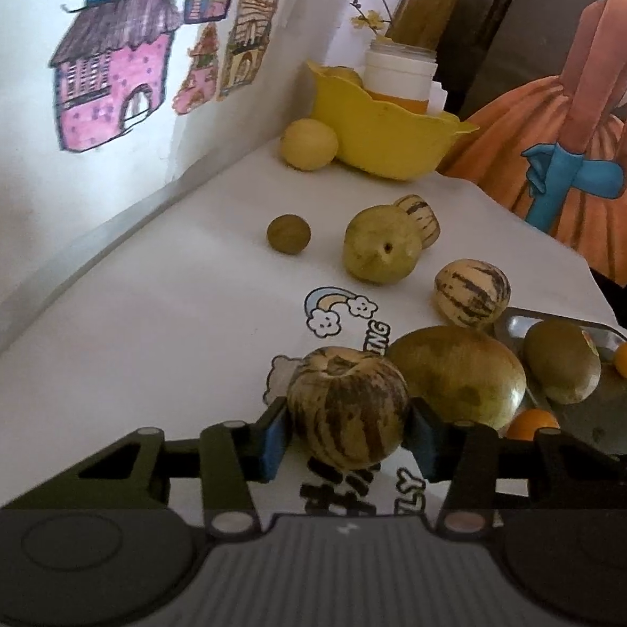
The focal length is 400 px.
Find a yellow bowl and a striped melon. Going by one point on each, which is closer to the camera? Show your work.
Yellow bowl: at (385, 140), depth ~ 38.8 cm
Striped melon: at (471, 289), depth ~ 24.7 cm
Compare the depths: 24.7 < 38.8
Answer: striped melon
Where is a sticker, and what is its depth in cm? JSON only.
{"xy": [257, 5], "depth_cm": 21.6}
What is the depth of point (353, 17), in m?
0.387
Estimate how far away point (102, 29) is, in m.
0.106
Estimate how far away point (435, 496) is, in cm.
16.7
